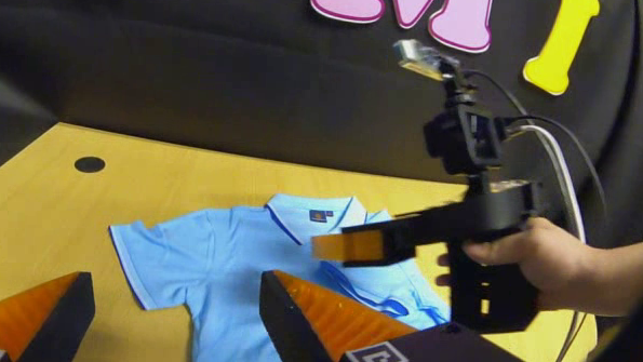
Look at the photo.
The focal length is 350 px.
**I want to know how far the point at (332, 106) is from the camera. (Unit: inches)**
The depth is 22.4 in.

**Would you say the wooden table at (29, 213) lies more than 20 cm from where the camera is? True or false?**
True

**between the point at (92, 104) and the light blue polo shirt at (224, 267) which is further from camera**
The point at (92, 104).

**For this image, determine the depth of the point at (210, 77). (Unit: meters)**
I'd estimate 0.490 m.

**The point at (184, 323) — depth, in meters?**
Looks like 0.305 m.

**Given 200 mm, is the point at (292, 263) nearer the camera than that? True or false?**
False

